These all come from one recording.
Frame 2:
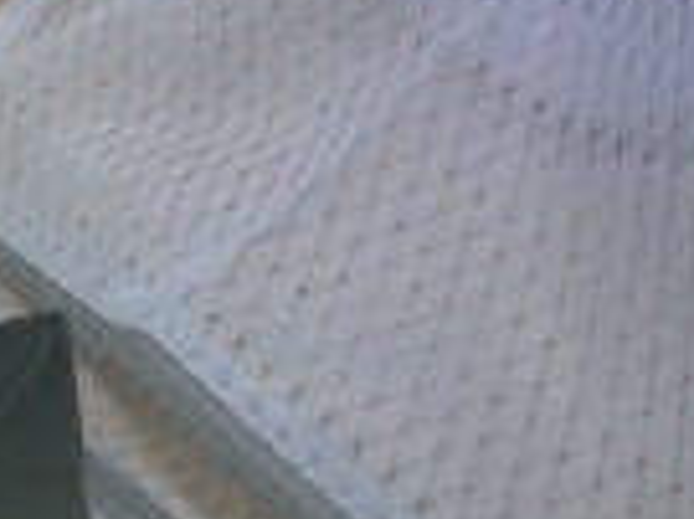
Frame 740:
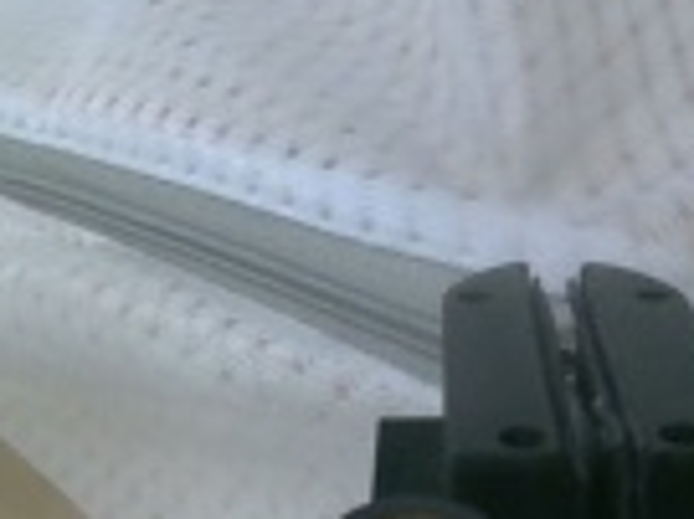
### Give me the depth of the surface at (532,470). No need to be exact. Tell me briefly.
Approximately 8 cm.

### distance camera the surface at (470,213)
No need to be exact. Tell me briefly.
About 14 cm.

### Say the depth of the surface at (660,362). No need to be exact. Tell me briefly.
9 cm or so.

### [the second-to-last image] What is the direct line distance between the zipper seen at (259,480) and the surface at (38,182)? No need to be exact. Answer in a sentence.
It's about 10 cm.

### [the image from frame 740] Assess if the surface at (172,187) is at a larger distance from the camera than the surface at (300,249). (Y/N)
Y

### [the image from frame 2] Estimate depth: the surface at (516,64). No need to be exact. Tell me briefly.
21 cm from the camera.

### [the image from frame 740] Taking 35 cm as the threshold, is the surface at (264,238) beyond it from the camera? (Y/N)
N

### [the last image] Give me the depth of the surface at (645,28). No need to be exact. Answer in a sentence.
The surface at (645,28) sits about 16 cm away.

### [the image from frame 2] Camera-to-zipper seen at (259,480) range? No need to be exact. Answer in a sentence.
The camera is 19 cm from the zipper seen at (259,480).

